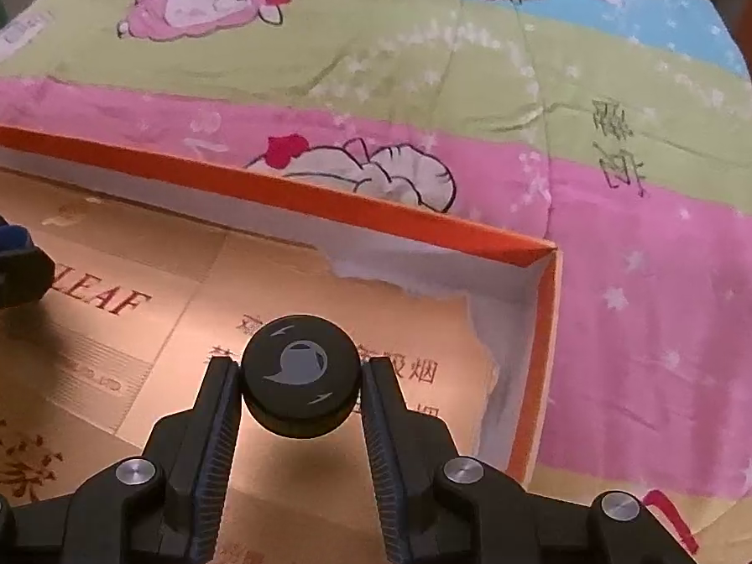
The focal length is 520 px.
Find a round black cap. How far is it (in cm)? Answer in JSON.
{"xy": [302, 366], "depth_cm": 12.0}
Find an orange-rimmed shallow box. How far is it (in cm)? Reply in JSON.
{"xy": [176, 256], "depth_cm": 18.6}
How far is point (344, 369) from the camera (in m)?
0.119
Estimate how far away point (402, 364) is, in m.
0.151
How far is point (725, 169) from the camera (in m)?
0.192
